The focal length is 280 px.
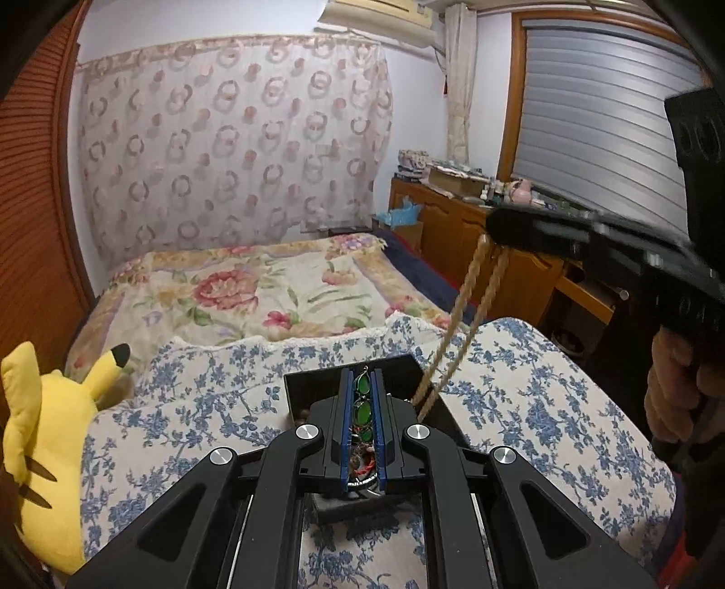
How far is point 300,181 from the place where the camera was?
70.97 inches

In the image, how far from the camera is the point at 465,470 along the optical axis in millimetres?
66

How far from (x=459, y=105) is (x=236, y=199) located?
1776mm

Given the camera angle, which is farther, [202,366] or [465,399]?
[202,366]

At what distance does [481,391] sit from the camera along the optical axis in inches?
12.26

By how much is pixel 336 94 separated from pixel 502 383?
2029 millimetres

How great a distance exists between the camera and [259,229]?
6.144 feet

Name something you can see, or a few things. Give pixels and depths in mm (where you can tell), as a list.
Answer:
- yellow plush toy (50,430)
- blue-and-white flowered cover (521,389): 315 mm
- shuttered window (602,118)
- patterned curtain (235,149): 1478 mm
- wooden dresser (457,226): 1616 mm
- bed (253,290): 955 mm

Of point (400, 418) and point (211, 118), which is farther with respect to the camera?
point (211, 118)

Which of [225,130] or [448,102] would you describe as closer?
[225,130]

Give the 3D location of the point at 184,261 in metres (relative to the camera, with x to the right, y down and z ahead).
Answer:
(-0.794, -0.211, 1.046)

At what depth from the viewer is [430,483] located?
0.198 feet

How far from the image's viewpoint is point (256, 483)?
0.063 m

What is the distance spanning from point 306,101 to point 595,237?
2.031 metres

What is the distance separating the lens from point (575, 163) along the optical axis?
1163mm

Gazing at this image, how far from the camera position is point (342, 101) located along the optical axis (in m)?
1.568

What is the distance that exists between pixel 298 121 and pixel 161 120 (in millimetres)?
950

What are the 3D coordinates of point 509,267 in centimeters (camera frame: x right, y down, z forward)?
(78.9, -21.8, 134.4)
